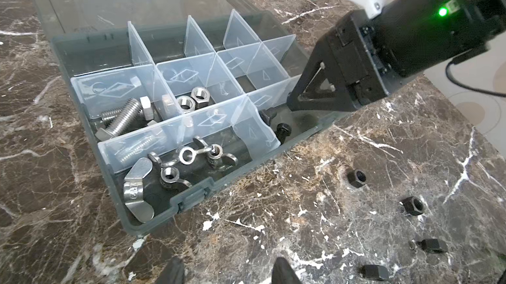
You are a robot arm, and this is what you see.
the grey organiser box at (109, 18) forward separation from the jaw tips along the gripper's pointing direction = 29.1 cm
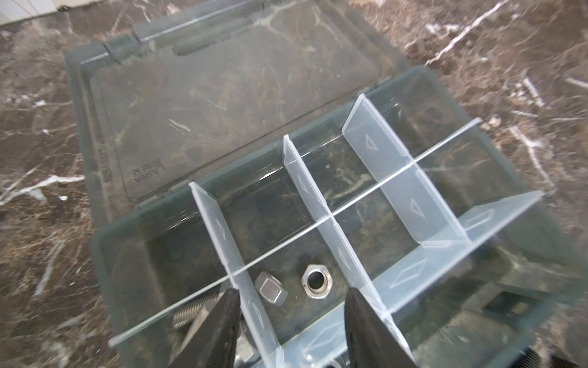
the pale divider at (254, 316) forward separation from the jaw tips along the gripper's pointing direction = 1.7 cm
